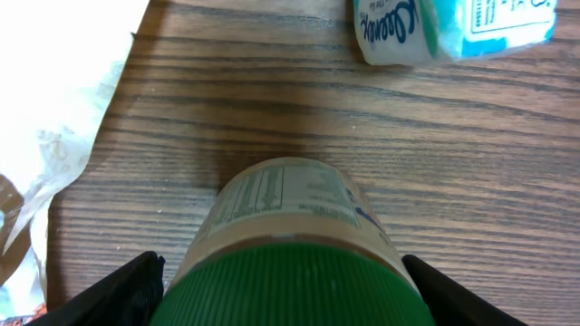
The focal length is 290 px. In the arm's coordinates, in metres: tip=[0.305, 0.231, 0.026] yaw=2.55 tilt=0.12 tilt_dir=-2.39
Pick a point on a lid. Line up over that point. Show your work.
Lid: at (294, 283)
Spot straight below the gripper: (285, 218)
Error right in the image: about 0.001 m
Error up in the image: about 0.022 m, after correcting for the viewing angle (in raw pixels, the point is below the landing spot)
Image right, in the arm's axes = (cos(yaw), sin(yaw)) = (cos(2.55), sin(2.55)) = (-0.830, 0.558)
Image up, in the arm's axes = (-sin(yaw), cos(yaw)) = (-0.558, -0.830)
Move = error right * image right + error up * image up = 0.001 * (-0.830, 0.558) + 0.022 * (-0.558, -0.830) = (-0.013, -0.018) m
Target = tip + move = (0.305, 0.231) + (-0.013, -0.018) = (0.292, 0.213) m
Length of the move = sqrt((-0.013)^2 + (-0.018)^2) = 0.022 m
Lined up before the move (within 0.02 m)? 0.022 >= 0.02, so no
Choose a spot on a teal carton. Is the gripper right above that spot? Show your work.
Teal carton: at (413, 32)
Spot straight below the gripper: (285, 218)
Error right in the image: about 0.027 m
Error up in the image: about 0.070 m
Image right, in the arm's axes = (cos(yaw), sin(yaw)) = (cos(2.55), sin(2.55)) = (-0.830, 0.558)
Image up, in the arm's axes = (-sin(yaw), cos(yaw)) = (-0.558, -0.830)
Move = error right * image right + error up * image up = 0.027 * (-0.830, 0.558) + 0.070 * (-0.558, -0.830) = (-0.061, -0.043) m
Target = tip + move = (0.305, 0.231) + (-0.061, -0.043) = (0.244, 0.188) m
Length of the move = sqrt((-0.061)^2 + (-0.043)^2) = 0.075 m
Lined up (within 0.02 m)? 0.075 >= 0.02, so no
